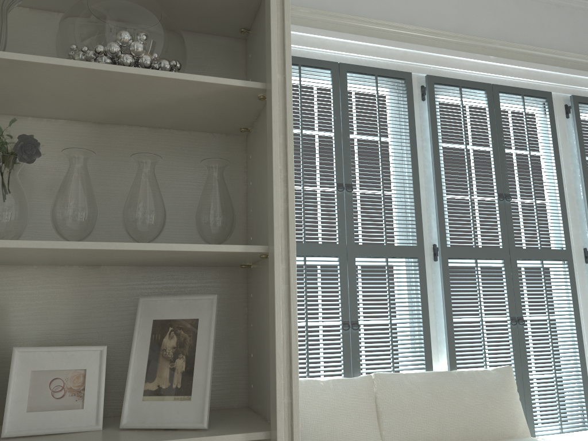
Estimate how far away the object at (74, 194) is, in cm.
125.1
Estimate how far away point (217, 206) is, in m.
1.298
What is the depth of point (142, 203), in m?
1.245
